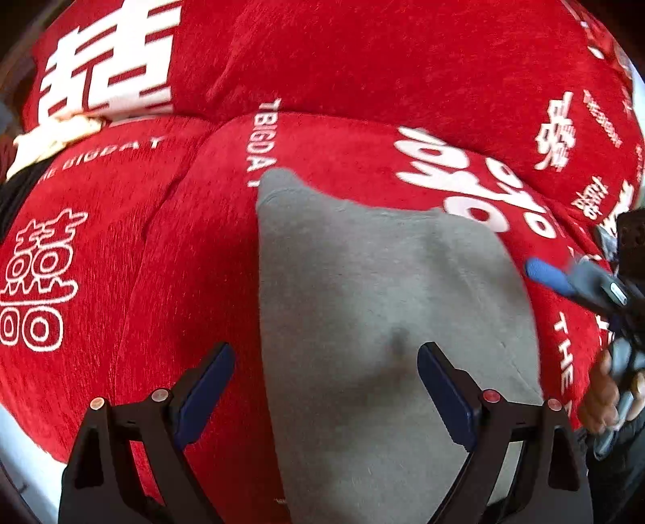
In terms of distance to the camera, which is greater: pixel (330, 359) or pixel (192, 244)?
pixel (192, 244)
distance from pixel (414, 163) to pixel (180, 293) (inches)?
12.6
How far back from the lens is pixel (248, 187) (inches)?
9.0
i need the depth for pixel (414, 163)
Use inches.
11.9
